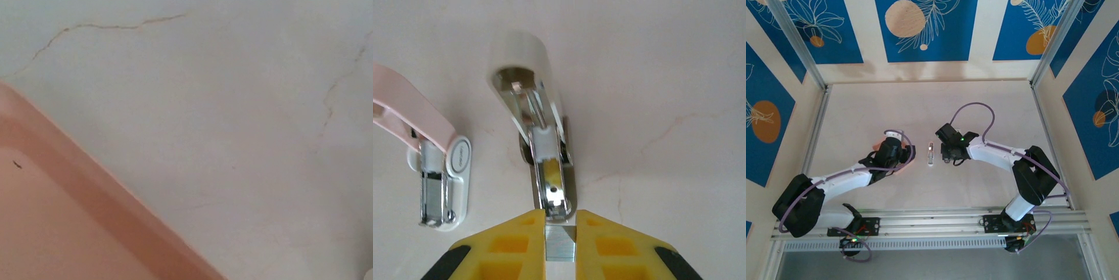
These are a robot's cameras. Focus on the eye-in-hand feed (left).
[INFO] foreground pick, the spot at pixel (201, 39) vs the spot at pixel (15, 143): The spot at pixel (15, 143)
[INFO] the spot at pixel (204, 65) depth from viewpoint: 9 in
[INFO] the spot at pixel (89, 262) depth from viewpoint: 7 in
